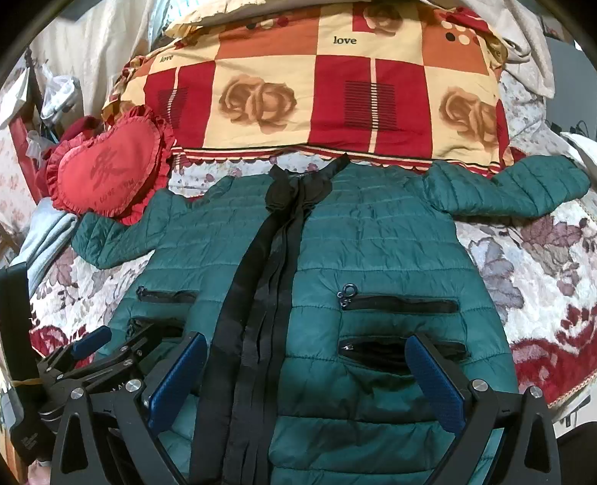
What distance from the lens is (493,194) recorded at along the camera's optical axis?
0.865ft

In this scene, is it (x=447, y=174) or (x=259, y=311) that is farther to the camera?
(x=447, y=174)

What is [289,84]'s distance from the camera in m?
0.47

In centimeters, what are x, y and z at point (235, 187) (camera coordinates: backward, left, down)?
(-48.1, 13.4, -11.8)

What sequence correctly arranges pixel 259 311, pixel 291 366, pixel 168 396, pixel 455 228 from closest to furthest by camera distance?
pixel 168 396
pixel 291 366
pixel 259 311
pixel 455 228

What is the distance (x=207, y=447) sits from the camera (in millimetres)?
123

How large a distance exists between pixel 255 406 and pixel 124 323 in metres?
0.21

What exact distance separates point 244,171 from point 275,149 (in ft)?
0.31

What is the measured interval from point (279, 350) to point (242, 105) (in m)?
0.55

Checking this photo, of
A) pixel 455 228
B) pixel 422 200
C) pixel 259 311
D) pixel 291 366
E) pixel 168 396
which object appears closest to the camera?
pixel 168 396

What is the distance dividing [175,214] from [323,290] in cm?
33.4

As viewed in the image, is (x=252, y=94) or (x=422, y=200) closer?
(x=422, y=200)

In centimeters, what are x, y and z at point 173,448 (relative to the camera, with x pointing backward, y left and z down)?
(-12.0, 10.9, 17.0)

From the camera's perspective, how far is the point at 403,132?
44.8cm

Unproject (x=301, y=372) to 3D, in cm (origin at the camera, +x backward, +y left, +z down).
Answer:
(-16.0, -0.2, 9.9)

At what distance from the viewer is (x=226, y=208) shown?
39.2cm

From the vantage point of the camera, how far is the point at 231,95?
500 millimetres

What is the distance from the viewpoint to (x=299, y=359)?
169 millimetres

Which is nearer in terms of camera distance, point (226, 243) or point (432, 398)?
point (432, 398)

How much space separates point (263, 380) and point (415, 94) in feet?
2.01

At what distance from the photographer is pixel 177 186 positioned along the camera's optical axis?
57.7cm

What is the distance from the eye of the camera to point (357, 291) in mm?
206

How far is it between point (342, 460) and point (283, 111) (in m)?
0.60
